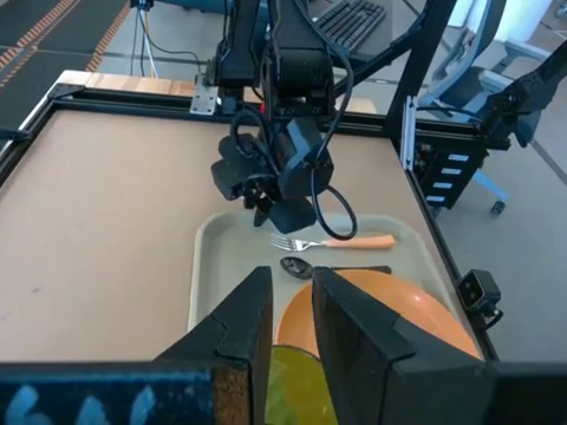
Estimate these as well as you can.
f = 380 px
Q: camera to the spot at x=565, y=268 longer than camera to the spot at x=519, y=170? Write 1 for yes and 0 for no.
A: 0
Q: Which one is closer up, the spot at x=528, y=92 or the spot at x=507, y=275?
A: spot at x=528, y=92
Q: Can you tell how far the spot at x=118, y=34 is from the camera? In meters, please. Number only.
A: 3.05
